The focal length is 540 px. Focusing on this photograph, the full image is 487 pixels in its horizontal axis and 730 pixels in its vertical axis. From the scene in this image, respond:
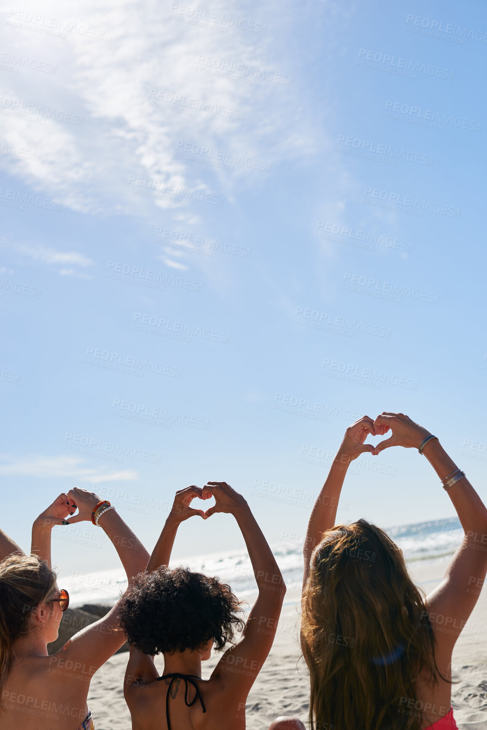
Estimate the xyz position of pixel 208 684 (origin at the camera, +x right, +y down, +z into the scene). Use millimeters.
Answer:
(-124, 1147, 1956)

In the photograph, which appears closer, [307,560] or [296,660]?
[307,560]

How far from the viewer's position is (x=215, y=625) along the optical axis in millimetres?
1995

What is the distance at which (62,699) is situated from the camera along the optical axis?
212 centimetres

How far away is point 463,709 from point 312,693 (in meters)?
3.95

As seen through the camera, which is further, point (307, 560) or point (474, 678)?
point (474, 678)

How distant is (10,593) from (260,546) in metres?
0.98

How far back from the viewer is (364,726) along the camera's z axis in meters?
1.79

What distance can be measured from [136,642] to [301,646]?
2.01 ft

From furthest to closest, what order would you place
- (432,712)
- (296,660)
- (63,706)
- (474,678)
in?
(296,660) → (474,678) → (63,706) → (432,712)

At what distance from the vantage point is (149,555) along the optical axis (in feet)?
8.27

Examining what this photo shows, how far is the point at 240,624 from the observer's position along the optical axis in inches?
84.2

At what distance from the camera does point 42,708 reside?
82.8 inches

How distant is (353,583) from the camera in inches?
71.0

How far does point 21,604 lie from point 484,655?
6.64 meters

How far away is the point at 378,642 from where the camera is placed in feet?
5.82

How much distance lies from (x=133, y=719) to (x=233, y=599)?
549 mm

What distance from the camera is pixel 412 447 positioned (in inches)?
88.3

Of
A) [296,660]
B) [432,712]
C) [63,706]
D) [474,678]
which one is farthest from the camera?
[296,660]

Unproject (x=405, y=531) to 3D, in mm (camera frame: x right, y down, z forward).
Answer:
(12027, 12340, 40375)

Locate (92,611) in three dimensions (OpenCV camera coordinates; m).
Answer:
(-2.48, 4.04, 8.92)

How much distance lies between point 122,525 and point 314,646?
1.09 m

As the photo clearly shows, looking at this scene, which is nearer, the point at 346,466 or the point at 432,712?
the point at 432,712
